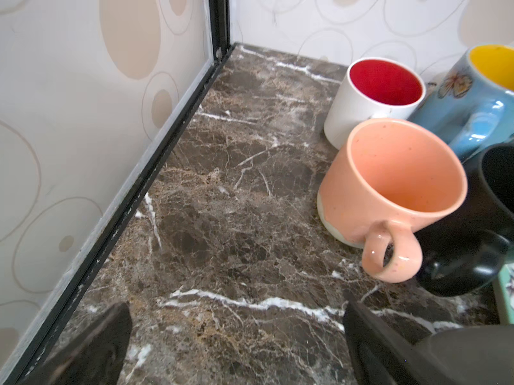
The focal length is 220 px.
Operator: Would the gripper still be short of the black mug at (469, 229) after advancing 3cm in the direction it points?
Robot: yes
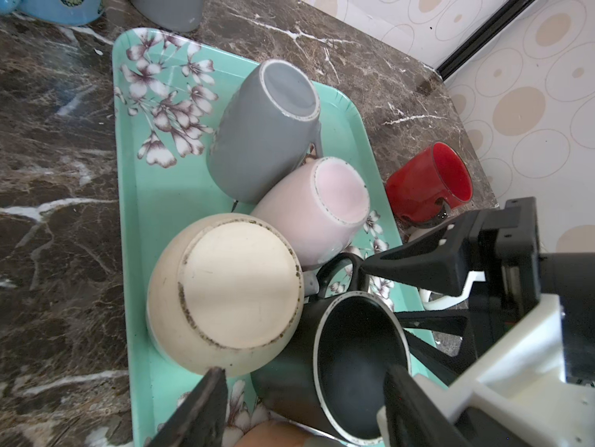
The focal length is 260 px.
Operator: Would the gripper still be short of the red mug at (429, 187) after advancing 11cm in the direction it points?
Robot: yes
